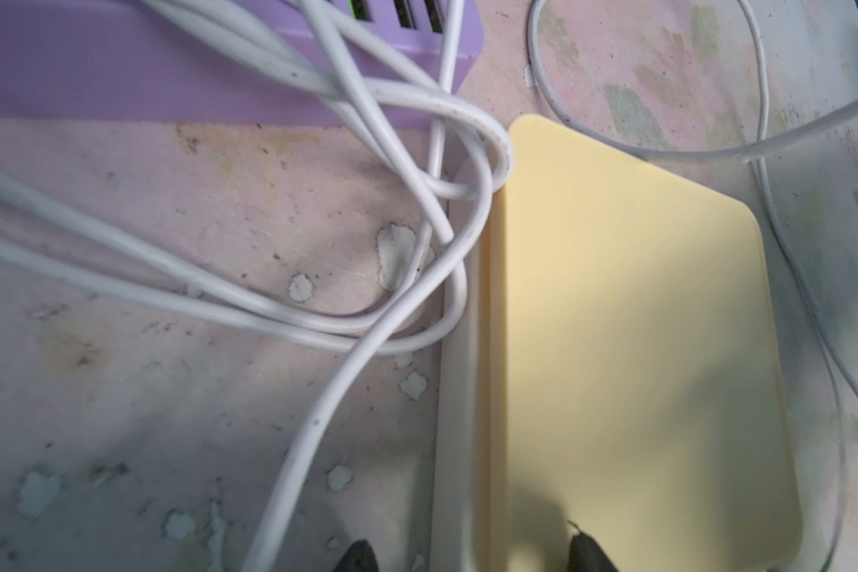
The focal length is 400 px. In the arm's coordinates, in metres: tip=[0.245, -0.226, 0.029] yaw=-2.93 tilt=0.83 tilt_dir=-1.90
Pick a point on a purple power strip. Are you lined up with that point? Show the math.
Purple power strip: pixel (33, 41)
Where the gripper would land if lowered vertically: (471, 543)
Error right in the picture ≈ -0.090 m
Error up in the picture ≈ 0.090 m
Picture right, in the arm's axes = (cos(yaw), sin(yaw)) = (cos(-2.93), sin(-2.93)) = (-0.978, -0.210)
Picture up, in the arm's axes = (-sin(yaw), cos(yaw)) = (0.210, -0.978)
Move = error right × picture right + error up × picture up = -0.090 × (-0.978, -0.210) + 0.090 × (0.210, -0.978) = (0.107, -0.069) m
Target = tip + move = (0.245, -0.226) + (0.107, -0.069) = (0.352, -0.295) m
Distance to move = √(0.107² + (-0.069)²) = 0.127 m
Lined up (within 0.02 m)? 0.127 ≥ 0.02, so no
